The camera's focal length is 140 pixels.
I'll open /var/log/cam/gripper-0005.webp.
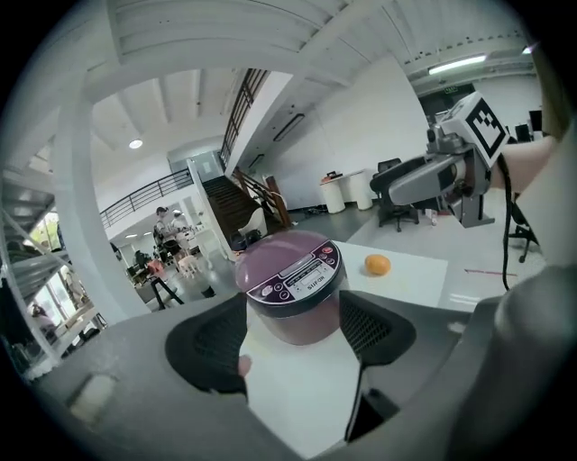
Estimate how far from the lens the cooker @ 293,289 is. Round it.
22 cm
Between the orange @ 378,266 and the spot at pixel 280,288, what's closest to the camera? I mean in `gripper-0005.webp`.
The spot at pixel 280,288
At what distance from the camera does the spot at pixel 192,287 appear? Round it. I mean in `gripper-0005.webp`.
214 cm
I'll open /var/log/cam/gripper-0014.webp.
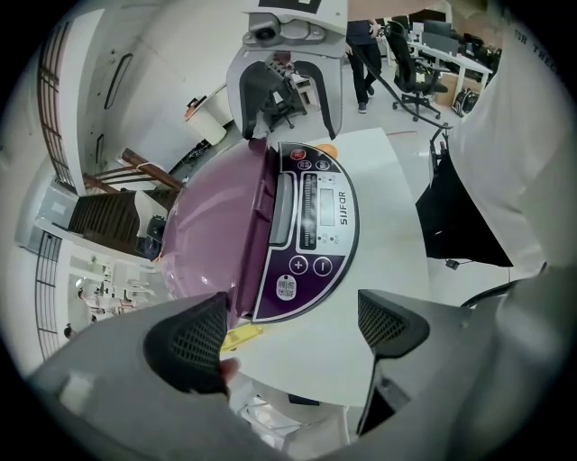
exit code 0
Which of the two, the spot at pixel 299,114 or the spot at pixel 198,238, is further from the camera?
The spot at pixel 299,114
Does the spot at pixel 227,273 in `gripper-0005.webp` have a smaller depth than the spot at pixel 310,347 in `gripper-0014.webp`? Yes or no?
No
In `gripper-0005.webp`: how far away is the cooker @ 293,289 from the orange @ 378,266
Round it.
34 cm
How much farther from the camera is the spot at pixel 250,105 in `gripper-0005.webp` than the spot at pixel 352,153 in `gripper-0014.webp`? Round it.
189 cm
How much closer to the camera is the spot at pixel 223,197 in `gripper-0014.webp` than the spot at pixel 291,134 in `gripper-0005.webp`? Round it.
321 cm
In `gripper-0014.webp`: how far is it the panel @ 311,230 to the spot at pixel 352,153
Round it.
39 cm
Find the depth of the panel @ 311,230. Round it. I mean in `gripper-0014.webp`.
12 cm
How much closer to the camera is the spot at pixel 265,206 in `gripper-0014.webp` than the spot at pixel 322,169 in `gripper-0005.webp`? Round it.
304 cm
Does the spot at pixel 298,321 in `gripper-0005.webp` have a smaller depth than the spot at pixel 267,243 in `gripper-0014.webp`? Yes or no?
No
